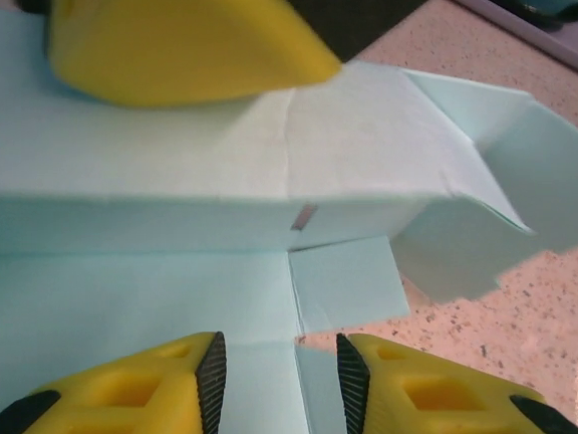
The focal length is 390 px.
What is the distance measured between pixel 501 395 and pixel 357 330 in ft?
0.347

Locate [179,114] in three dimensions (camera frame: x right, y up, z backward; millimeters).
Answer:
(-20, 18, -69)

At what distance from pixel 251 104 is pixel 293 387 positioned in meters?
0.112

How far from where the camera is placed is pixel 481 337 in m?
0.184

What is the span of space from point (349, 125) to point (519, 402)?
5.8cm

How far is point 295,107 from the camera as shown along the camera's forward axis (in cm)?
8.0

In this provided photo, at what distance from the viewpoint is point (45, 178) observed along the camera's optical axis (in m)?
0.057

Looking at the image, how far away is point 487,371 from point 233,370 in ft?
0.375

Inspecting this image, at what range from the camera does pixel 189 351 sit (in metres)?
0.079

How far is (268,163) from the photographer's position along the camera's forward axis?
0.233 feet

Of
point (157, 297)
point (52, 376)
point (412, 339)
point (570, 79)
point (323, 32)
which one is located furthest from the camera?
point (570, 79)

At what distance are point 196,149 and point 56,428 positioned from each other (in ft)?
0.152

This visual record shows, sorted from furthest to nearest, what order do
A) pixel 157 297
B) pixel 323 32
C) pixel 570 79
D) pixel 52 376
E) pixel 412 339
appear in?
pixel 570 79, pixel 412 339, pixel 157 297, pixel 52 376, pixel 323 32

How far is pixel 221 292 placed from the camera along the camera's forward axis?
15.8 cm

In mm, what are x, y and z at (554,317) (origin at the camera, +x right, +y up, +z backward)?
(137, -52, -204)

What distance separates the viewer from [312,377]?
152 mm

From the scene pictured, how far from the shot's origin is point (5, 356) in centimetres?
12.5

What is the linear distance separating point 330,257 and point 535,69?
296 mm

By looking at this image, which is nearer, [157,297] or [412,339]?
[157,297]

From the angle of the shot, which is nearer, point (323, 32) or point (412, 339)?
point (323, 32)

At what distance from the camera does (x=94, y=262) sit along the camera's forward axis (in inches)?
5.85

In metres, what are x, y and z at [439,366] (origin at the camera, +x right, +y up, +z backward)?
(0.028, -0.027, -0.073)

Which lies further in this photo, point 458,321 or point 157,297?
point 458,321
